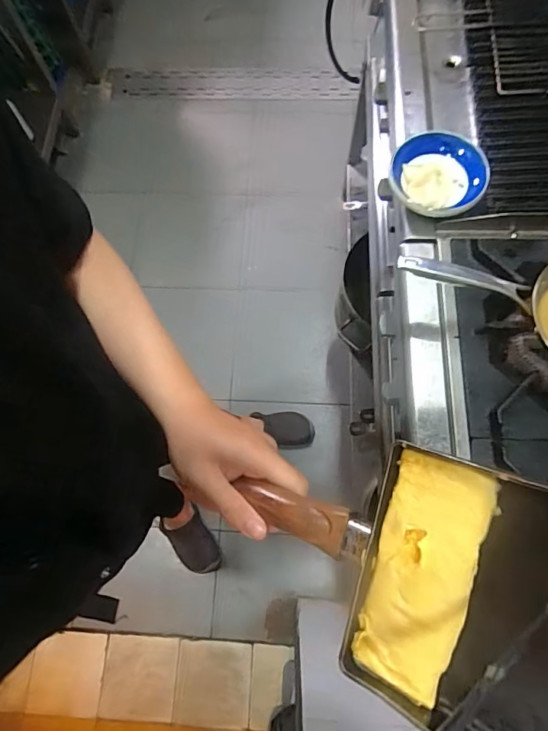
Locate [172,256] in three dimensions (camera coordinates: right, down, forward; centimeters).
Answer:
(-41.2, -44.2, 182.4)

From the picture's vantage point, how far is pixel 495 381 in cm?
61.8

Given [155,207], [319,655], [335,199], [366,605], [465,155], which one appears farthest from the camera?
[155,207]

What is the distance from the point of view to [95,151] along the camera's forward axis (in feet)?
6.410

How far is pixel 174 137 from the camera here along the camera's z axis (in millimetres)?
1993

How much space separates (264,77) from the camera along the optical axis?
2.097 m

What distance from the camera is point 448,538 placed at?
0.277m

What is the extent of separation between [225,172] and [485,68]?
1252 mm

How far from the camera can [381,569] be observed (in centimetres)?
29.4

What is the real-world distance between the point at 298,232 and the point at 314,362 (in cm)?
51.2

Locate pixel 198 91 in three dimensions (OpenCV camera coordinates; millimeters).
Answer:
(-344, -1241, 2048)

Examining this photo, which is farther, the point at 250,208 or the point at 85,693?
the point at 250,208

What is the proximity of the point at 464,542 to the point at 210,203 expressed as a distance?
177.2 cm

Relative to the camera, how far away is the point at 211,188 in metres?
1.860

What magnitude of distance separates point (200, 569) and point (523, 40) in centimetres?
146.2

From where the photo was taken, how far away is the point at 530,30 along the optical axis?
0.822m

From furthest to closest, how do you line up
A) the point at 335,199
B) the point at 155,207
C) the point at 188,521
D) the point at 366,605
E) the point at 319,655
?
1. the point at 155,207
2. the point at 335,199
3. the point at 188,521
4. the point at 319,655
5. the point at 366,605

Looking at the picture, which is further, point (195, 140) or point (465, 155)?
point (195, 140)

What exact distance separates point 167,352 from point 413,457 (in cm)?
23.9

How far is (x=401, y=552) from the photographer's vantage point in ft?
0.952

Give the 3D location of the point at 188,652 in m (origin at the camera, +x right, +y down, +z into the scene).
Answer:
(-0.246, 0.823, 1.293)

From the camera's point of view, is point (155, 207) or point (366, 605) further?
point (155, 207)

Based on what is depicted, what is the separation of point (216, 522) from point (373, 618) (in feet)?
3.839
